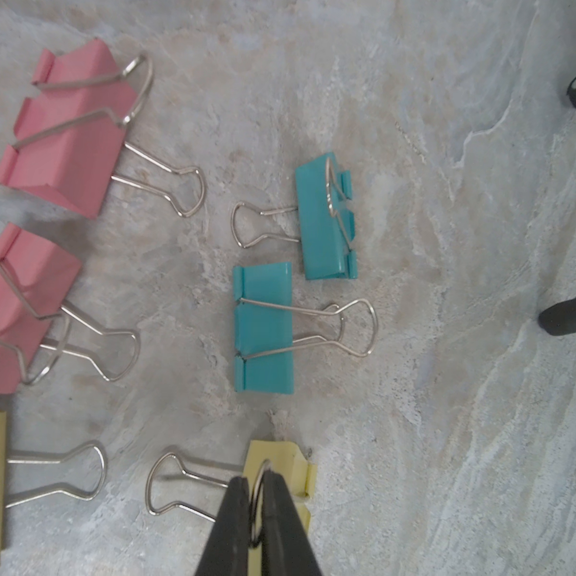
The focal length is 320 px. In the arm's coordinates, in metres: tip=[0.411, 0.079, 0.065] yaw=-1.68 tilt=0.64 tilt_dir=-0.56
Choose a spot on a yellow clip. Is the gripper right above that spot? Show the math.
Yellow clip: pixel (281, 461)
Going straight down, the gripper lands at: (221, 440)
Offset right in the image ≈ 0.024 m
Offset up in the image ≈ -0.007 m
Image right, in the arm's axes = (cos(yaw), sin(yaw)) = (cos(-1.68), sin(-1.68)) = (-0.109, -0.994)
Image up, in the arm's axes = (-sin(yaw), cos(yaw)) = (0.994, -0.109)
Move = offset right × image right + offset up × image up = 0.024 × (-0.109, -0.994) + (-0.007) × (0.994, -0.109) = (-0.010, -0.023) m
Goal = tip + move = (0.411, 0.079) + (-0.010, -0.023) = (0.401, 0.056) m
Length of the move = √((-0.010)² + (-0.023)²) = 0.025 m
Lined up (within 0.02 m)? 0.025 ≥ 0.02, so no
